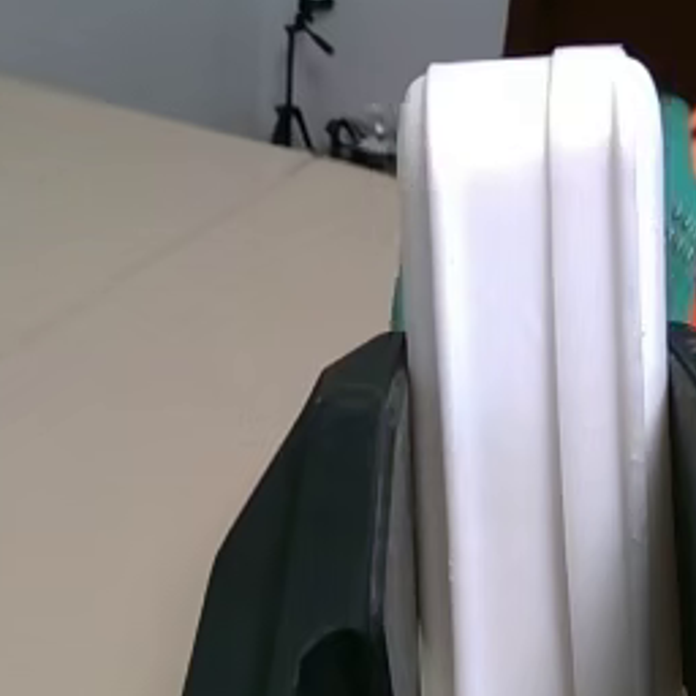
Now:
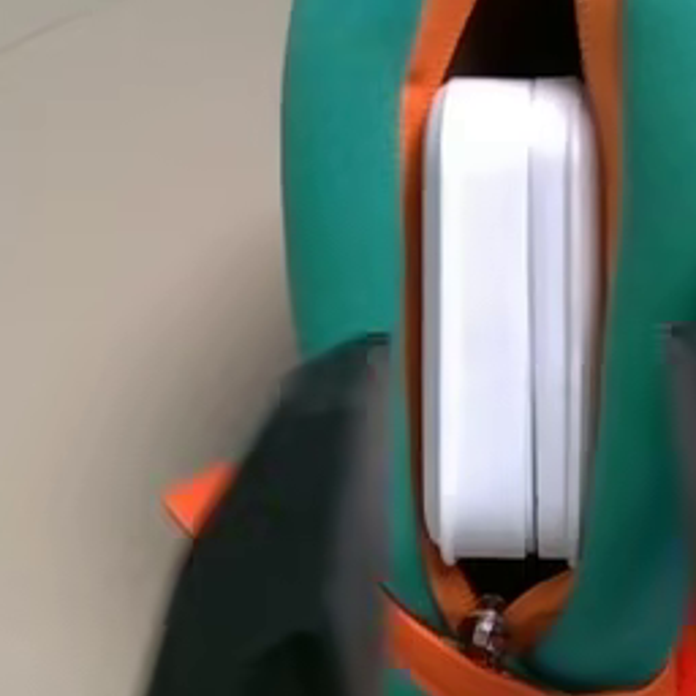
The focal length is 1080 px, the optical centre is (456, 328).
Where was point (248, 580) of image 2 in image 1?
on the gripper
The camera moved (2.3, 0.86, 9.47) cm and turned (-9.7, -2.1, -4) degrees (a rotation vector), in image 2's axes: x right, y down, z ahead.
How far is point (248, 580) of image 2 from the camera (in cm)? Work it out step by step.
Same point in image 1: it moves with the camera, so can't triangulate
Estimated depth ≈ 8.5 cm
